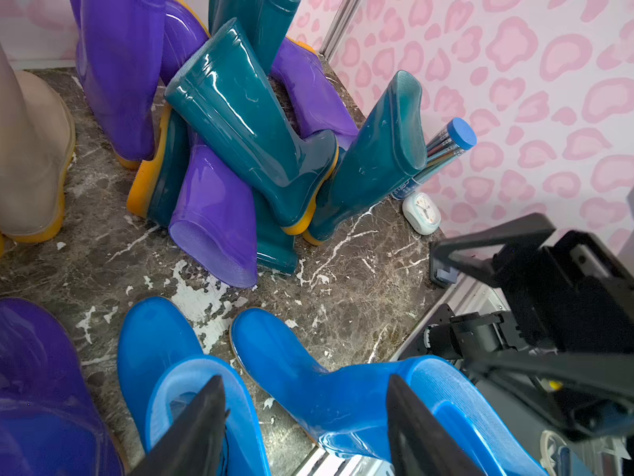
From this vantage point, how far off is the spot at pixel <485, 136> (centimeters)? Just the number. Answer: 65.3
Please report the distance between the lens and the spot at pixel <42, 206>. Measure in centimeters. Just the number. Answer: 29.7
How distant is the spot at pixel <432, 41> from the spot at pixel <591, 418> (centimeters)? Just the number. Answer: 74.9
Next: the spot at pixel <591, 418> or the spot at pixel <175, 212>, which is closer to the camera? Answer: spot at pixel <591, 418>
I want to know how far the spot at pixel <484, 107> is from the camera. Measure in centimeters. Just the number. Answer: 63.4
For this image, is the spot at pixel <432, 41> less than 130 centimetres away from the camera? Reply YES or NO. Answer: YES
